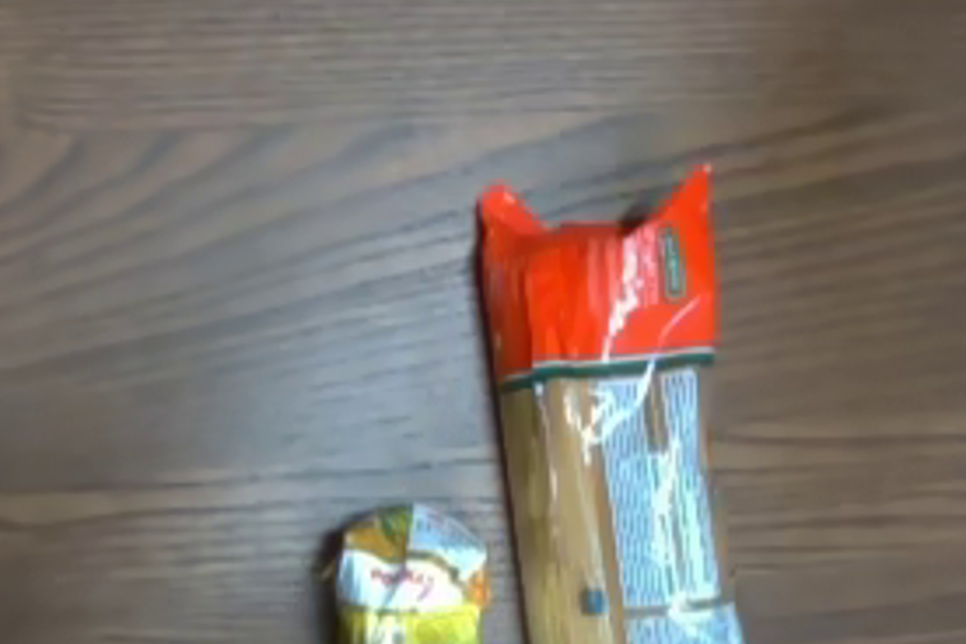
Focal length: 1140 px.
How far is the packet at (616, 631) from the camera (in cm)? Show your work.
Physical size ~ 6.9 cm
Endpoints: (529, 642), (737, 617)
Size in the image = sqrt((737 - 529)**2 + (642 - 617)**2) = 209 px
Distance from the camera = focal length * physical size / size in the image = 1140 * 6.9 / 209 = 37.6 cm
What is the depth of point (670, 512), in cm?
36.5
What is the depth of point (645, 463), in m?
0.37
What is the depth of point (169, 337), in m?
0.40
